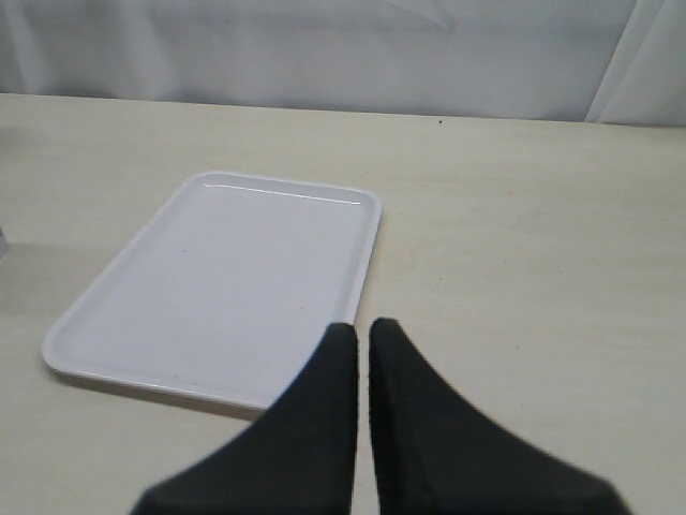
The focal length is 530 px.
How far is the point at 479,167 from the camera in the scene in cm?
57.8

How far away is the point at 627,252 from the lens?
456 millimetres

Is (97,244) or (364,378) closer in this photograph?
(364,378)

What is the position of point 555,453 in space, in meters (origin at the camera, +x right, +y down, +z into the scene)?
(0.121, 0.124, 0.301)

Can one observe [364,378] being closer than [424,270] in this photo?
Yes

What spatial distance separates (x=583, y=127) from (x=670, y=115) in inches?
4.01

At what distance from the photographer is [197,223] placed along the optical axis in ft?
1.566

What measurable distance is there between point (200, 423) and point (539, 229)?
33.2 centimetres

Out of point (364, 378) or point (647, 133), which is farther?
point (647, 133)

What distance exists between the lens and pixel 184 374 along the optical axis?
34.2cm

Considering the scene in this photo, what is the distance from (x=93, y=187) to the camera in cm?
52.4

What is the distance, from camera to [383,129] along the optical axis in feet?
2.152

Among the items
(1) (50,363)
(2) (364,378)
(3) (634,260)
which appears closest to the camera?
(2) (364,378)

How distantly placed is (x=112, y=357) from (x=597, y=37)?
60.1 cm

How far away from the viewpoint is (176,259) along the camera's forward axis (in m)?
0.436

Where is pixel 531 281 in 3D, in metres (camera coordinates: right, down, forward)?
(0.150, 0.038, 0.421)

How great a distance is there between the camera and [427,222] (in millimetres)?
486

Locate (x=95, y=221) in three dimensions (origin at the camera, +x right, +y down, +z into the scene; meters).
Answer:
(-0.220, -0.011, 0.476)

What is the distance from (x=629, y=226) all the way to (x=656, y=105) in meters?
0.255

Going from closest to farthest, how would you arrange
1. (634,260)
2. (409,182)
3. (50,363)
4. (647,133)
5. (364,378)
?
(364,378) < (50,363) < (634,260) < (409,182) < (647,133)

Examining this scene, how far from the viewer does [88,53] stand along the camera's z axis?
0.687m

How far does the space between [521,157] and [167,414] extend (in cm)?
46.0

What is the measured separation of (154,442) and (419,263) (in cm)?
23.6
